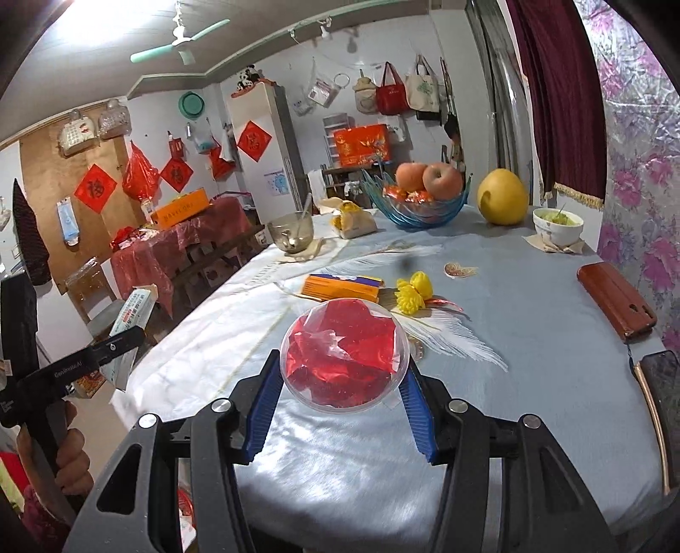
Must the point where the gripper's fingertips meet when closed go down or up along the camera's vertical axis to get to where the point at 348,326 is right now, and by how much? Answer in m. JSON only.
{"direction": "up", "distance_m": 0.019}

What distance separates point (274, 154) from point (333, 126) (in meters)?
0.62

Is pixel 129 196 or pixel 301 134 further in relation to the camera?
pixel 301 134

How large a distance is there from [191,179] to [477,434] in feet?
10.08

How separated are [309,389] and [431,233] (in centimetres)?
49.4

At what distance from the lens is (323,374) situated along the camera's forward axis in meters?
0.11

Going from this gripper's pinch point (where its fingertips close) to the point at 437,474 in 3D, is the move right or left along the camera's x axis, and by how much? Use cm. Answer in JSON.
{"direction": "right", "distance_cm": 7.0}

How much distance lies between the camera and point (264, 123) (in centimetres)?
203.8

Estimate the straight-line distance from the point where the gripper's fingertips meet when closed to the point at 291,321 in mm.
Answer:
240

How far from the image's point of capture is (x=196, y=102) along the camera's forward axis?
208.6cm

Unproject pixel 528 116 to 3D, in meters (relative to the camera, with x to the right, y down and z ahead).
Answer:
(0.994, -0.920, 0.886)

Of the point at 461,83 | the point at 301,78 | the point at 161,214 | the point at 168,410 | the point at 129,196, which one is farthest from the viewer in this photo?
the point at 301,78

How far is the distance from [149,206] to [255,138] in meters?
1.21

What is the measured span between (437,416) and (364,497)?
0.14m

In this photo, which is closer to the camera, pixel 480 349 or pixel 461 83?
pixel 480 349

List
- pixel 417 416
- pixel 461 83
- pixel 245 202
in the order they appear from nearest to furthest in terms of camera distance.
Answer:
pixel 417 416, pixel 461 83, pixel 245 202

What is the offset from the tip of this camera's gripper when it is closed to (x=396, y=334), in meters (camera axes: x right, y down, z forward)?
(0.023, -0.017, -0.017)

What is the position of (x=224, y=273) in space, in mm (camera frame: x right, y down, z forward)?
(-1079, -150, 2246)

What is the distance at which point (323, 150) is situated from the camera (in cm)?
234.5

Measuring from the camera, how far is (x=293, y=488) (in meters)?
0.16

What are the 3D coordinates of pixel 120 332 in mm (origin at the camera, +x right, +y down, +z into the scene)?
(-204, 39, 175)

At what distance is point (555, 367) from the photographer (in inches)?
7.42

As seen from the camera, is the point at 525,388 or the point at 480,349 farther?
the point at 480,349

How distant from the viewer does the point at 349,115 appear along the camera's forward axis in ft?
6.79

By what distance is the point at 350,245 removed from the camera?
556mm

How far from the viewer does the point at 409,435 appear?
185mm

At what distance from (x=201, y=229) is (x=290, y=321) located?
4.998 feet
